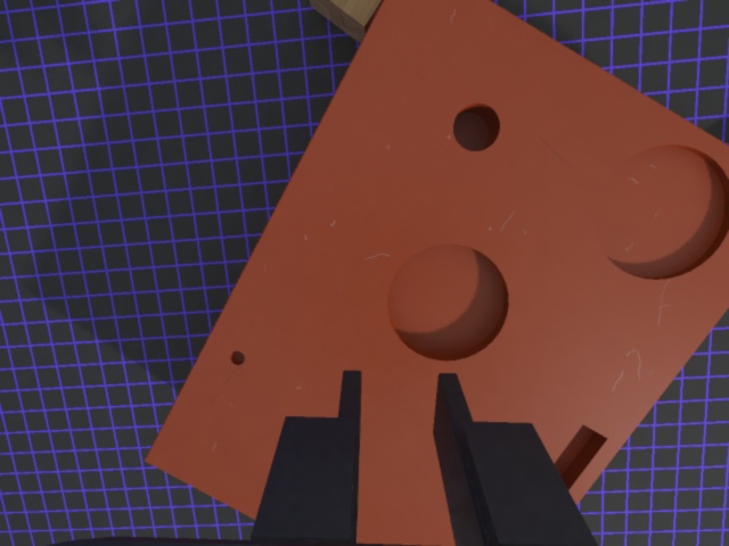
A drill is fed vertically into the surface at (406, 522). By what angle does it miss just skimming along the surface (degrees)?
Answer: 90 degrees
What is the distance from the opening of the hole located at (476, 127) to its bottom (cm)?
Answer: 1.6 cm
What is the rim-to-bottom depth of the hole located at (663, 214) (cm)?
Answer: 0.4 cm
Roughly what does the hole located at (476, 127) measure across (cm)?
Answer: 1.6 cm
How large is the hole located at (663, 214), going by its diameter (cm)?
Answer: 4.7 cm
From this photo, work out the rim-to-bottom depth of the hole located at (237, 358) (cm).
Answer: 0.3 cm
